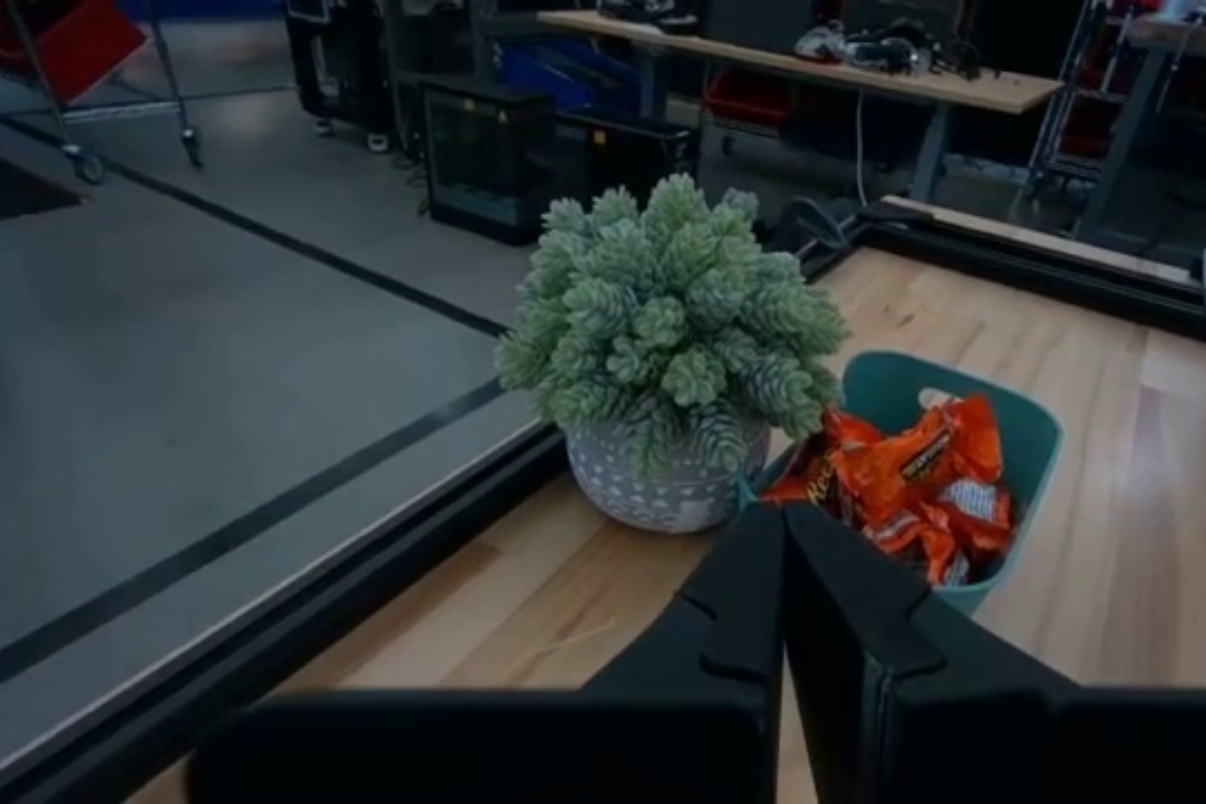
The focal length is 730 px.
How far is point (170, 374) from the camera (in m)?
1.86
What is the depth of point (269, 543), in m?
1.40
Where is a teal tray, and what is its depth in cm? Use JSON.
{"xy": [889, 378], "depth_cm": 37.4}
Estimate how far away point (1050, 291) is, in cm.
61.7
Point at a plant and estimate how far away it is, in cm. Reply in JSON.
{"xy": [677, 331], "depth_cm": 26.3}
